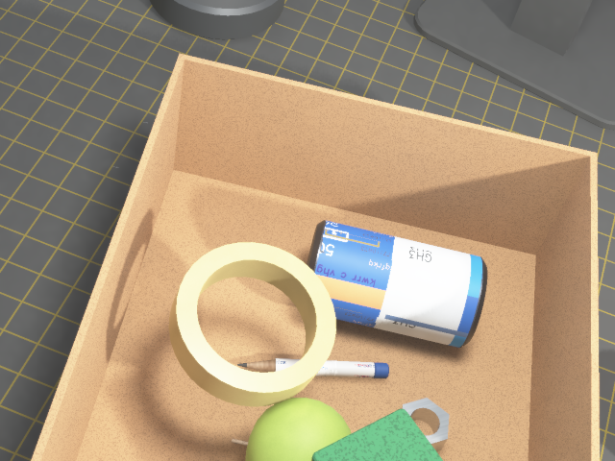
What distance is the can located at (400, 283) from the camera at? Say it as you would aloud.
Seventy-three centimetres
Quick check: how far is the pen located at (329, 368) from pixel (394, 238)? Say it as you would aloud.
Ten centimetres
Estimate the distance between the camera and the pen located at (329, 368). Say it as you would aloud.
Seventy-four centimetres
Straight-line distance, the can located at (400, 283) to pixel (609, 230)? Say it as you would aloud.
Twenty-four centimetres
Is pixel (380, 117) in excess of 60 centimetres from the lens? Write 1 for yes and 0 for no.
1
Identify whichever of pixel (572, 42) and pixel (90, 439) lies farther from the camera.
Pixel (572, 42)
Let me know how far beyond pixel (283, 94) pixel (603, 113) sits along the viewing direction. Say it as you would aloud.
Nineteen centimetres
